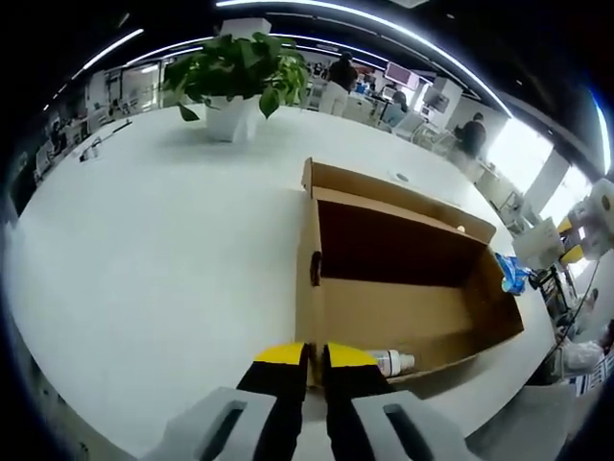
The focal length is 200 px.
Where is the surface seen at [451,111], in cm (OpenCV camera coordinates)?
(360.5, -371.9, 357.0)

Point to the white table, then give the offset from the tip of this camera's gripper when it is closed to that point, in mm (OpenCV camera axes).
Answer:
[144, 250], offset (-226, -51, 71)

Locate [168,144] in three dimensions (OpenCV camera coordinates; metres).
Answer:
(-0.397, -0.281, 0.374)

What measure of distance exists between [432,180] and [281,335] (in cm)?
68.7

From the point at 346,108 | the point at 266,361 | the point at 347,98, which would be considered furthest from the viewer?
the point at 346,108

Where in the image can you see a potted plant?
(235, 82)

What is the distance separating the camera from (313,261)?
0.144 m

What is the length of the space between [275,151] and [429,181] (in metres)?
0.495

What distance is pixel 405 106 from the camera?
6.212 ft

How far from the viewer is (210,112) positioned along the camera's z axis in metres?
0.349

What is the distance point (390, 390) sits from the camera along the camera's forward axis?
0.197ft

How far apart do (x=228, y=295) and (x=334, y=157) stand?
41.8 centimetres

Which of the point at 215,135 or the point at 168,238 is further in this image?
the point at 215,135

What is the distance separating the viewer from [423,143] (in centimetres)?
257.2

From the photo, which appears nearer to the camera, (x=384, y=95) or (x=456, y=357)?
(x=456, y=357)

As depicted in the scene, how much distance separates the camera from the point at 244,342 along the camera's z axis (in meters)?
0.171

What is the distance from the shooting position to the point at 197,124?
485 millimetres

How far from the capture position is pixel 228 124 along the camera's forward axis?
1.253 feet

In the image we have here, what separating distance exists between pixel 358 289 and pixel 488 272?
22.1 centimetres
